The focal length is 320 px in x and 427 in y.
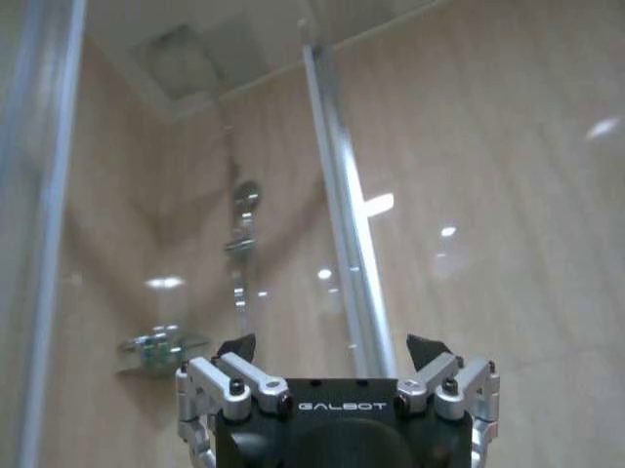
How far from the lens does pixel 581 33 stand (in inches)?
46.17

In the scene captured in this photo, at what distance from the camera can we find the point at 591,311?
930mm

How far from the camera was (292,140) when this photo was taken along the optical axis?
1355 millimetres

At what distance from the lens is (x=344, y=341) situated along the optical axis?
1066mm

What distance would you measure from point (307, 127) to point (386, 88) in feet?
1.142

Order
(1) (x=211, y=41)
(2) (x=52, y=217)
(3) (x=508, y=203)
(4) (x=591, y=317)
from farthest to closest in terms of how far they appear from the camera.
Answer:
(1) (x=211, y=41), (3) (x=508, y=203), (4) (x=591, y=317), (2) (x=52, y=217)

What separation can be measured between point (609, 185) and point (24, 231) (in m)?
1.452

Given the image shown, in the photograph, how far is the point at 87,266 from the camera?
98.2 cm

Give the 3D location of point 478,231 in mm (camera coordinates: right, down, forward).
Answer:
(533, -29, 1067)

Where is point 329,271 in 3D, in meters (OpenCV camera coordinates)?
(0.038, 0.078, 1.154)

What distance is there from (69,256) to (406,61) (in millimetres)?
1314

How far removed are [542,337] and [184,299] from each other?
124.3 centimetres

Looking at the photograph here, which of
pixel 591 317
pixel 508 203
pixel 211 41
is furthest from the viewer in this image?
pixel 211 41

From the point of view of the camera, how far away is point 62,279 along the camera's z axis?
2.911 feet

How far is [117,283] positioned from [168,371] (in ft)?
0.960

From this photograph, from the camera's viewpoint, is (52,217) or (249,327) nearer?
(52,217)

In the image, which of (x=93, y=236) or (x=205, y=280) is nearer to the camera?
(x=93, y=236)

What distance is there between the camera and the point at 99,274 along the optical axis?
3.334 feet

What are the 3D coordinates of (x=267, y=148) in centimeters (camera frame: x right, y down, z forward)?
(-22.6, -30.6, 137.4)

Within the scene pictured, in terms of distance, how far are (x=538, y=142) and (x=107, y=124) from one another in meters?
1.567

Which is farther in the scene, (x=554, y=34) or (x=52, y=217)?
(x=554, y=34)

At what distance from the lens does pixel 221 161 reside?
4.638ft

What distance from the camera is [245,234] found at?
1261mm
